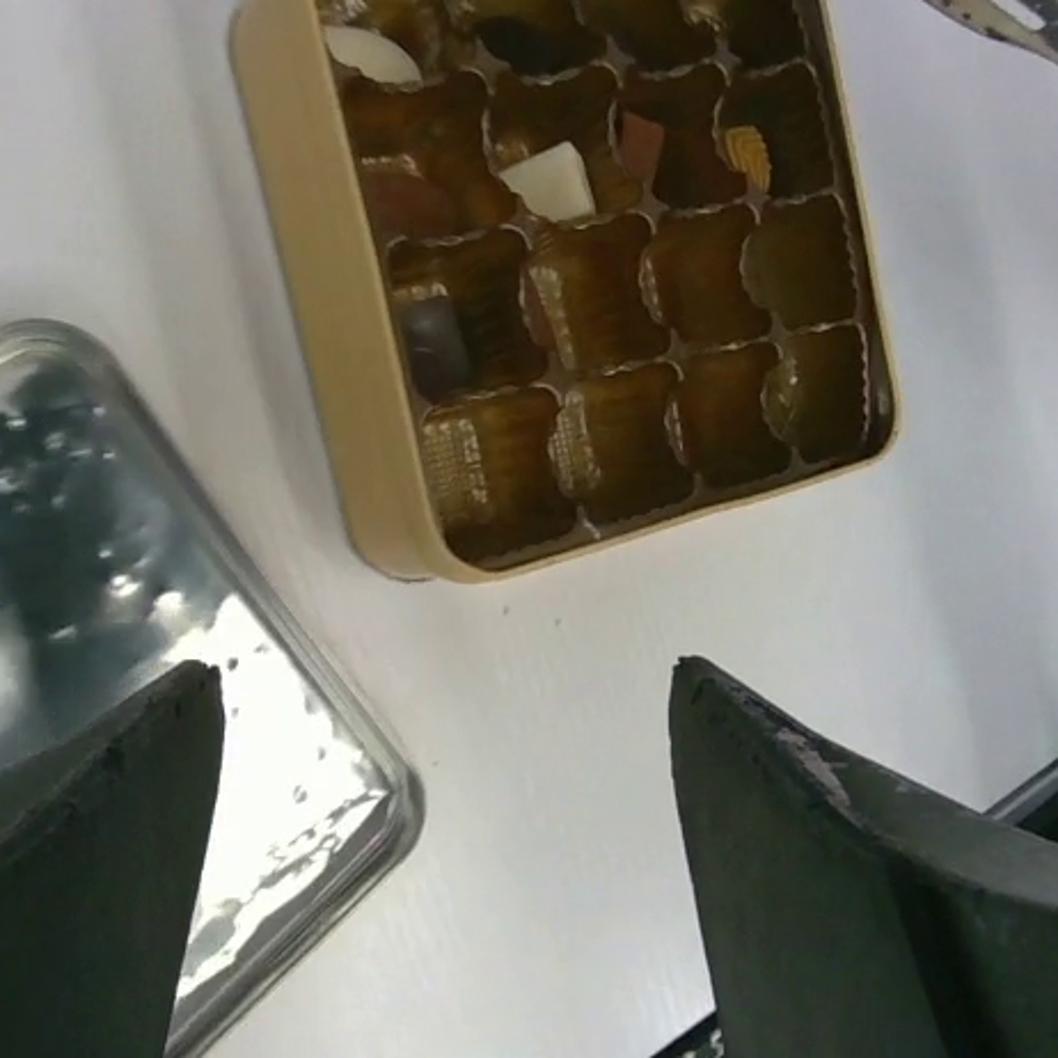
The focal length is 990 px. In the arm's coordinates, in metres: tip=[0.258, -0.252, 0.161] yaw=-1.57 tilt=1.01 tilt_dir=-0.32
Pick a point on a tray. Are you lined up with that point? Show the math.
Tray: pixel (605, 372)
Going straight down, the gripper lands at: (213, 646)
Offset right in the image ~ 0.101 m
Offset up in the image ~ 0.078 m
Image right, in the arm's axes = (cos(yaw), sin(yaw)) = (cos(-1.57), sin(-1.57)) = (0.001, -1.000)
Image up, in the arm's axes = (-sin(yaw), cos(yaw)) = (1.000, 0.001)
Move = offset right * image right + offset up * image up = 0.101 * (0.001, -1.000) + 0.078 * (1.000, 0.001) = (0.078, -0.101) m
New position = tip + move = (0.258, -0.252) + (0.078, -0.101) = (0.336, -0.353) m
Distance to move = sqrt(0.078**2 + (-0.101)**2) = 0.128 m
Lined up (within 0.02 m)? 0.128 >= 0.02, so no
